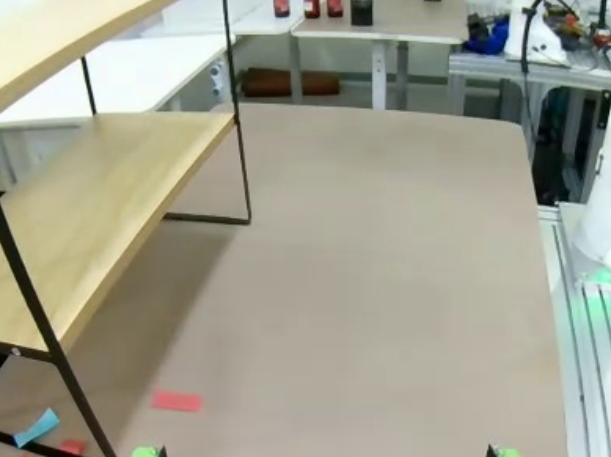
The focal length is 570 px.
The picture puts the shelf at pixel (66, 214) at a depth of 52 cm.
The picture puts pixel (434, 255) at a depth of 70 cm.
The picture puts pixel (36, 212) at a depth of 53 cm.
